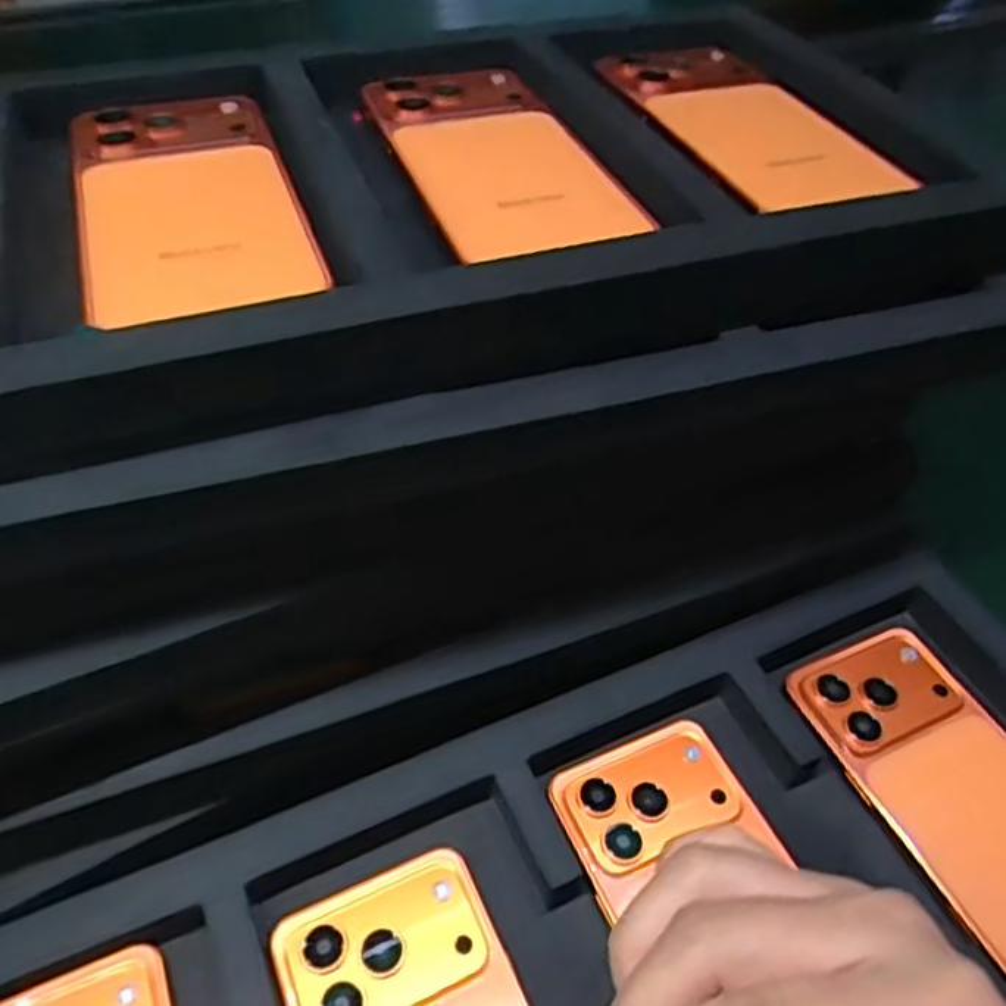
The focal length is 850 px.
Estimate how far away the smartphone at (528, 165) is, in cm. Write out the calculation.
Edge pixels: (362, 89), (656, 228)
Real size across the line of sight ≈ 12.9 cm
Apparent size = √((656 − 362)² + (228 − 89)²) = 325 px
Depth = focal length × real size ÷ apparent size = 850 × 12.9 ÷ 325 = 33.7 cm
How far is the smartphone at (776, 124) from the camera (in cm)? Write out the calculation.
Edge pixels: (596, 63), (919, 186)
Real size across the line of sight ≈ 15.0 cm
Apparent size = √((919 − 596)² + (186 − 63)²) = 346 px
Depth = focal length × real size ÷ apparent size = 850 × 15.0 ÷ 346 = 36.8 cm
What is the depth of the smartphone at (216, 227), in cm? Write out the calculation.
Edge pixels: (83, 314), (329, 270)
Real size across the line of sight ≈ 9.0 cm
Apparent size = √((329 − 83)² + (314 − 270)²) = 250 px
Depth = focal length × real size ÷ apparent size = 850 × 9.0 ÷ 250 = 30.6 cm
